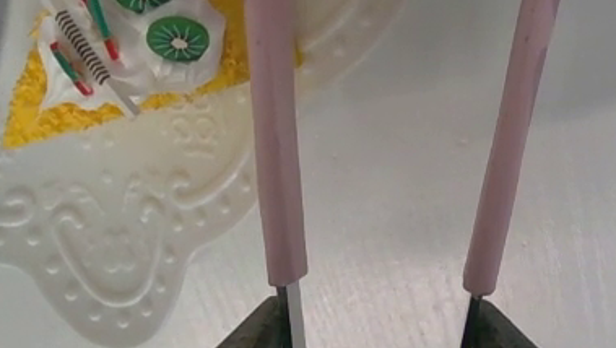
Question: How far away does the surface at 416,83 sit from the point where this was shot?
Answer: About 0.175 m.

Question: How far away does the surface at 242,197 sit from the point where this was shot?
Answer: About 0.198 m.

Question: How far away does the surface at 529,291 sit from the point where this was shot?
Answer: About 0.187 m.

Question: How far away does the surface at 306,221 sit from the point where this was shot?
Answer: About 0.196 m.

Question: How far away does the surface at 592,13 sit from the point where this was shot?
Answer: About 0.158 m.

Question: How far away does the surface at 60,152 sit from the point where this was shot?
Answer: About 0.208 m.

